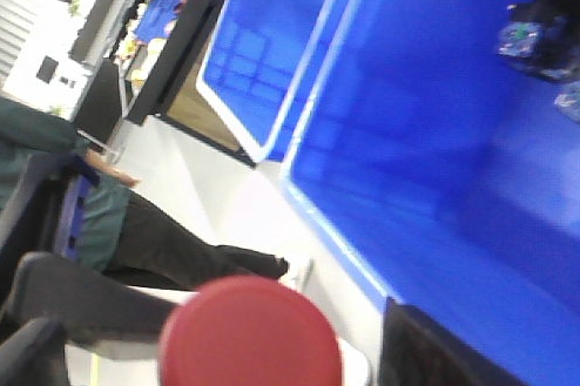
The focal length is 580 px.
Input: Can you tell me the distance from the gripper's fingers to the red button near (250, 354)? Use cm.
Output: Around 0.5 cm to the red button near (250, 354).
